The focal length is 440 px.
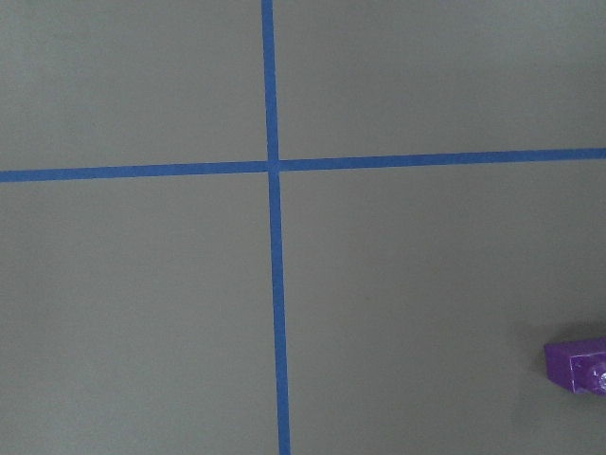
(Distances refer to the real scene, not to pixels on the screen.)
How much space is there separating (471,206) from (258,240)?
0.622 ft

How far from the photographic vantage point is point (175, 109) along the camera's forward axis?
387mm

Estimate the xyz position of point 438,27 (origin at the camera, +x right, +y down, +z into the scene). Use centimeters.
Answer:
(12.0, -17.9, 38.9)

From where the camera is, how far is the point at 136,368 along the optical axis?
386 millimetres

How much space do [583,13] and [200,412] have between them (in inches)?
19.27

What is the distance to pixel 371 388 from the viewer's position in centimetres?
38.6

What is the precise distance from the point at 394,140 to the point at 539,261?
166mm

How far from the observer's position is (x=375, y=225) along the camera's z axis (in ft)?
1.27

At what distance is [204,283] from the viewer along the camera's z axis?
0.39 meters

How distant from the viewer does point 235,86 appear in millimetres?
388

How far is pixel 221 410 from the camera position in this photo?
385 mm

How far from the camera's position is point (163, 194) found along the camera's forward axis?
15.23 inches

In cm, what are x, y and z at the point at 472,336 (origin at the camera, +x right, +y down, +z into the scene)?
(14.8, 9.3, 38.7)

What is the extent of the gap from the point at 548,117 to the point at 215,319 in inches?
13.53

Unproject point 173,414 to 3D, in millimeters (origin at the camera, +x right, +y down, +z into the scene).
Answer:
(-113, 161, 385)

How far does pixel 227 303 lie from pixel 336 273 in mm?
99

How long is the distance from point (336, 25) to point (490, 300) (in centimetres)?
27.8

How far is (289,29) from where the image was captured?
1.273 ft
